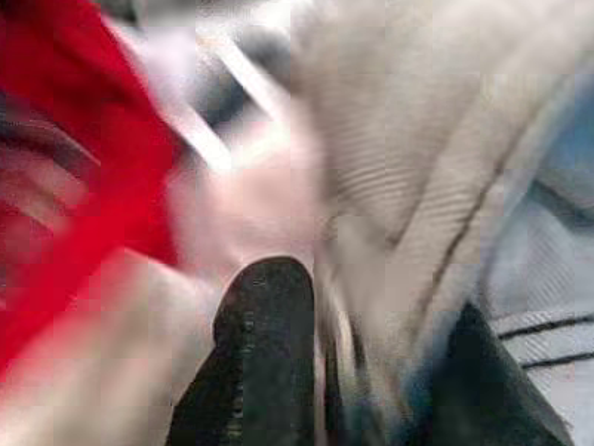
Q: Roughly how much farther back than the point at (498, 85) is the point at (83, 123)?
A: approx. 14 centimeters
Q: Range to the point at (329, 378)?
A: approx. 7 centimeters
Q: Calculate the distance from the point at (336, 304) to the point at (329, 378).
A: approx. 1 centimeter
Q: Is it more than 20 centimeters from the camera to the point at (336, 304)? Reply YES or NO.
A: NO
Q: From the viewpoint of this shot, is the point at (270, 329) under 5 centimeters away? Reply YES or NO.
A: NO
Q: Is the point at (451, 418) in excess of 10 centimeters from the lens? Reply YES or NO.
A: NO
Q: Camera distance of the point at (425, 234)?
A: approx. 7 centimeters
